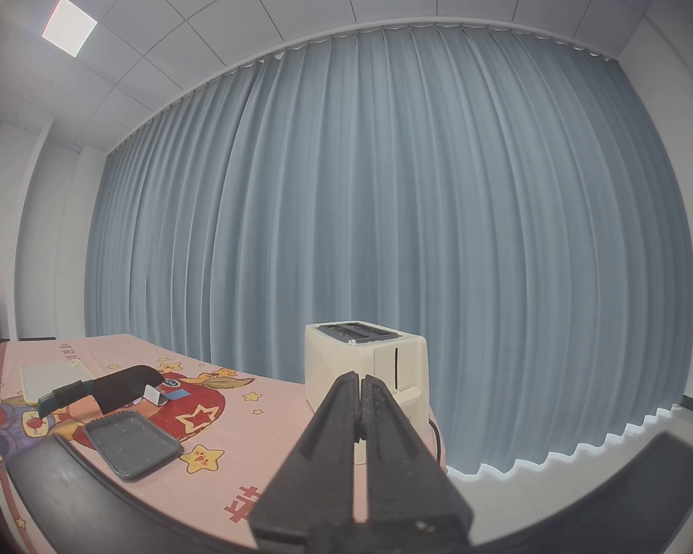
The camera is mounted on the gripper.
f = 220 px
Distance, pixel (164,260) to pixel (178,263) (m)?

about 0.215 meters

Distance, pixel (228,292) to pixel (379,101) (m)?

about 1.377 meters

Distance, pixel (225,448) to pixel (363,315) (m)?

about 0.766 meters

i need the depth for pixel (379,101)
Answer in m.

about 1.028 meters

How much distance separates the camera from pixel (178,263) (m)?

about 1.305 meters

Looking at this photo, what's the depth of pixel (296,301) (m)?

about 1.060 meters

